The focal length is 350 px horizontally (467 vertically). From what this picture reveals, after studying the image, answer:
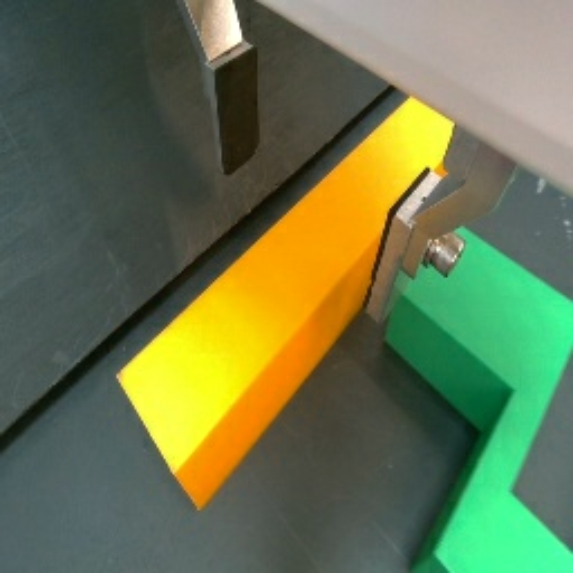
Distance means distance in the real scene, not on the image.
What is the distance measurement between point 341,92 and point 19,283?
0.206 m

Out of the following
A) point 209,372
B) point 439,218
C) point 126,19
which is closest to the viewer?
point 439,218

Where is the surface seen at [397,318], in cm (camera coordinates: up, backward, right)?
(-1.0, -15.4, 5.2)

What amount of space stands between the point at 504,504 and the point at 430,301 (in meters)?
0.059

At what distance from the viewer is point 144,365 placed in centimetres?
12.5

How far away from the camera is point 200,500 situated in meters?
0.131

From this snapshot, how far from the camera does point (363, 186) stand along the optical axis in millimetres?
168

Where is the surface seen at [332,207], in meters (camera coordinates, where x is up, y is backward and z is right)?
(0.028, -0.162, 0.024)

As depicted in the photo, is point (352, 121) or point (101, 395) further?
point (352, 121)

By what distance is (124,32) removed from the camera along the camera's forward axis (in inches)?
6.72

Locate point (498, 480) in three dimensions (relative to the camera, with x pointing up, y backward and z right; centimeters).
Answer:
(-4.5, -10.9, 6.8)

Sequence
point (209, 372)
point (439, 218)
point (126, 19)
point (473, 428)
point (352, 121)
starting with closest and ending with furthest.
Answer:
point (439, 218) → point (209, 372) → point (473, 428) → point (126, 19) → point (352, 121)

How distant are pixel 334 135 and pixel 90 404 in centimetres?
18.9

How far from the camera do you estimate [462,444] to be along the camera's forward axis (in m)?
0.144

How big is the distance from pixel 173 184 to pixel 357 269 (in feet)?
0.327

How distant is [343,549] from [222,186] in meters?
0.144

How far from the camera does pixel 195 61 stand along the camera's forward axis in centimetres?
18.9

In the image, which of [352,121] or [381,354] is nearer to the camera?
[381,354]

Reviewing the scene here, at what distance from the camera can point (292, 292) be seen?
0.456ft

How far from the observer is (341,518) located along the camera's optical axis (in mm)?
133

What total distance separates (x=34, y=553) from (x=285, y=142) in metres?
0.193

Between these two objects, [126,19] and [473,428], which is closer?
[473,428]

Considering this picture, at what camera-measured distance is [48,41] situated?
0.508 feet
